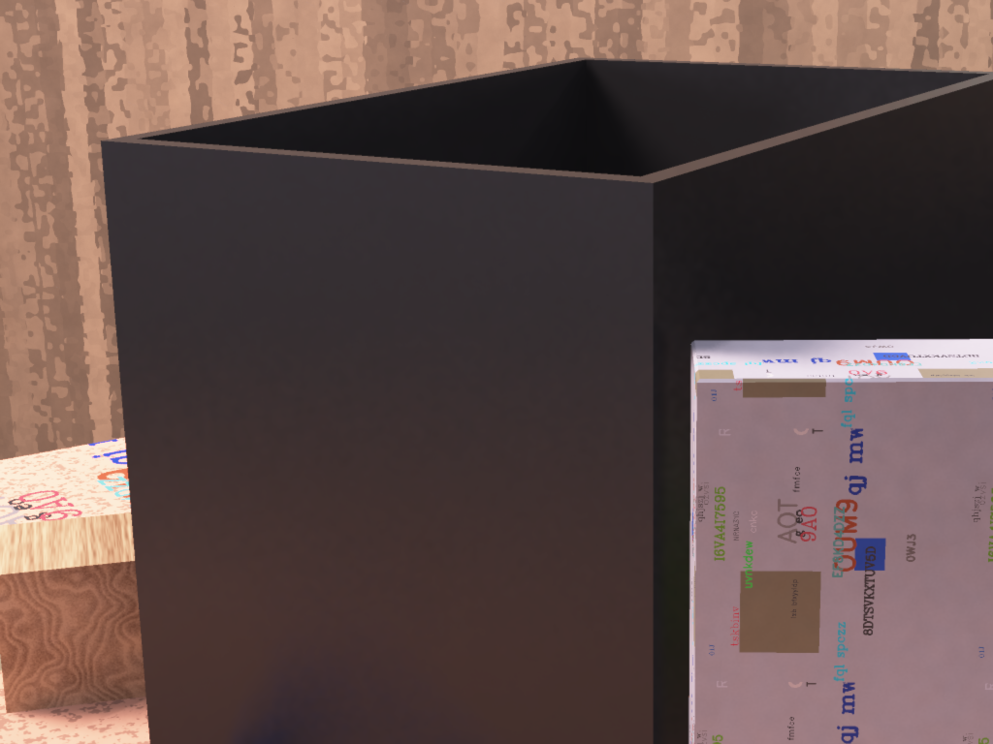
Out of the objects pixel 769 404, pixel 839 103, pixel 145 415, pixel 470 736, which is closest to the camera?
pixel 769 404

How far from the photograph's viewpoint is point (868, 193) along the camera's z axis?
0.588 metres

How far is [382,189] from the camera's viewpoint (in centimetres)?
51.0

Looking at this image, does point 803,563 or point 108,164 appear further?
point 108,164

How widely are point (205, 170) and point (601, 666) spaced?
19.3 cm

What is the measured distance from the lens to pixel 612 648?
19.82 inches

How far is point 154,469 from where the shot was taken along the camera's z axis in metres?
0.590

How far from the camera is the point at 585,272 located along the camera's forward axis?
479 millimetres

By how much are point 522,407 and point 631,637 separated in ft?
0.235

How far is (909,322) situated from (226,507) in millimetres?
250

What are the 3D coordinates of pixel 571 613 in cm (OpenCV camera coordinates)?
(2.2, 6.9, 50.8)

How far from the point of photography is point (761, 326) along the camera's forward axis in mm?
530

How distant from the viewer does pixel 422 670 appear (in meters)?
0.545

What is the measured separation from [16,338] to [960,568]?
3.120m

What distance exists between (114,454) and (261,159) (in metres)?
0.477

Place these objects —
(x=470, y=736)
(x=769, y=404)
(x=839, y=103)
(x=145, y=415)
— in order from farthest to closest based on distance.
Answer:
1. (x=839, y=103)
2. (x=145, y=415)
3. (x=470, y=736)
4. (x=769, y=404)

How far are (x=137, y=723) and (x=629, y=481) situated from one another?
26.0cm

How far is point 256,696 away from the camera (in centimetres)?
58.8

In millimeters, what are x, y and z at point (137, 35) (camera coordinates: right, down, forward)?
(-644, -604, 3188)

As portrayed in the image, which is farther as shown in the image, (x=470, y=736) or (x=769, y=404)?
(x=470, y=736)

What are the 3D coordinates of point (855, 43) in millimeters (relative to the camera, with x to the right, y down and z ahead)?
(597, -547, 2952)

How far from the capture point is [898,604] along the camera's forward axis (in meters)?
0.455
